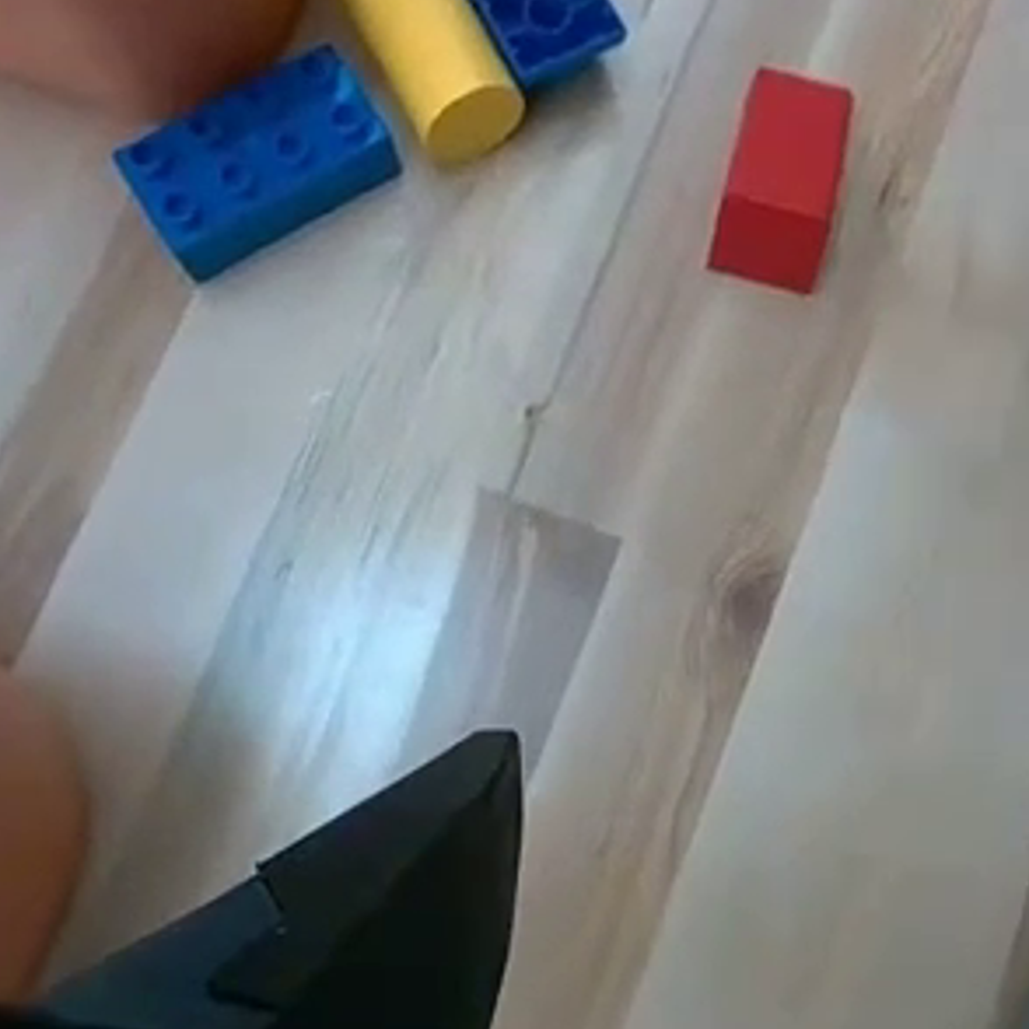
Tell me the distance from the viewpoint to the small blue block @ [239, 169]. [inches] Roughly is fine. 11
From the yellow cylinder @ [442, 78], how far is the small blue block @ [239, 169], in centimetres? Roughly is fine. 6
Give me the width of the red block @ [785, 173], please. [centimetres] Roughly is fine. 3
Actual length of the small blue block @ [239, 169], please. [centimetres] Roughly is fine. 6
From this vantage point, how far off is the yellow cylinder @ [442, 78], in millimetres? 287
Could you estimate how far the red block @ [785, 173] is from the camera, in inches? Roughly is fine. 12
